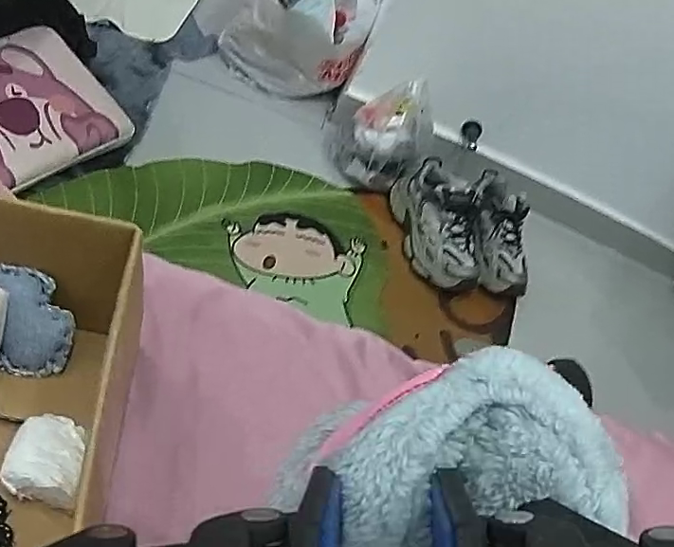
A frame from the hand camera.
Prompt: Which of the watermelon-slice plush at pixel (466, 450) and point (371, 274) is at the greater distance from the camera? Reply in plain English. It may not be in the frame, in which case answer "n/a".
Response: n/a

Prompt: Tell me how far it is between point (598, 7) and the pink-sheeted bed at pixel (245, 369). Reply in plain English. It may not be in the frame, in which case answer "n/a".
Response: Roughly 1.068 metres in a straight line.

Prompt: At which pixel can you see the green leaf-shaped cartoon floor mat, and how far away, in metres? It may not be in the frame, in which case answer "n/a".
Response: (245, 217), 1.166 metres

